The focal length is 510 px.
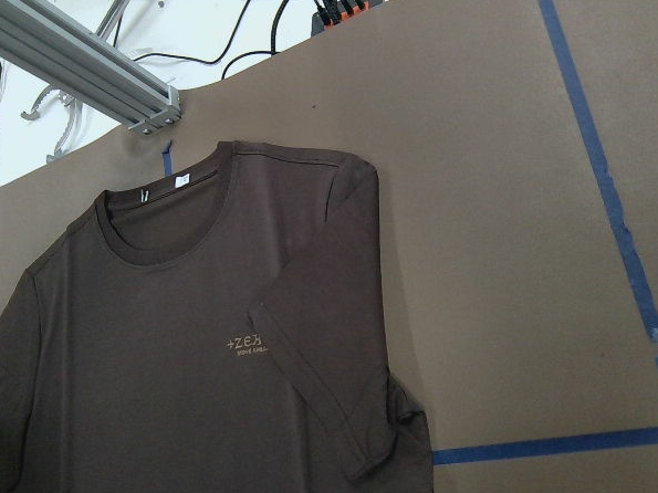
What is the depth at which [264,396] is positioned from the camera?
44.5cm

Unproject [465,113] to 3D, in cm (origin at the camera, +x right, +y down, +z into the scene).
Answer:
(11.3, -11.1, 42.4)

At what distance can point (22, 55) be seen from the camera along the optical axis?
17.23 inches

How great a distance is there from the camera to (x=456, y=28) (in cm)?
44.6

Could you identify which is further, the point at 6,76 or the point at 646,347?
the point at 6,76

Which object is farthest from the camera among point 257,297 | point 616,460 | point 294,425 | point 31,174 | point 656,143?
point 31,174

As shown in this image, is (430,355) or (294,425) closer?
(430,355)

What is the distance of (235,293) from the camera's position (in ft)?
1.590

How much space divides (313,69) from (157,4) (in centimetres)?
45.5

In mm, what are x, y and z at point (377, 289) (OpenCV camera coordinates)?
(40, 35, 419)

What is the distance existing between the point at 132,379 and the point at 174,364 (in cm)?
5.6

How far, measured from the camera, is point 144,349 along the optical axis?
518mm

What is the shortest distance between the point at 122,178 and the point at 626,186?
0.510 m

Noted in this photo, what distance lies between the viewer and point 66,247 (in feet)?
2.005

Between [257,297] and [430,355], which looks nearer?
[430,355]

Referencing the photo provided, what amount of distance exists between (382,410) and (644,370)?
0.175 meters

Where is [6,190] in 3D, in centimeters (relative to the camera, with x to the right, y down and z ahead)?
(-44.8, -7.7, 70.0)

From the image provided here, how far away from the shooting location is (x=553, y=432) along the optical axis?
13.52 inches

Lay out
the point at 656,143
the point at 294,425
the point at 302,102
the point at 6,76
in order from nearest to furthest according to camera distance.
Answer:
1. the point at 656,143
2. the point at 294,425
3. the point at 302,102
4. the point at 6,76

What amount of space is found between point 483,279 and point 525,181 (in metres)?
0.081

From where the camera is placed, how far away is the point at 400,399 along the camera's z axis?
15.11 inches

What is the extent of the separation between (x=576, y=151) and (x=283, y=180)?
25.2 centimetres

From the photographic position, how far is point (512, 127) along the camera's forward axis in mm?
404
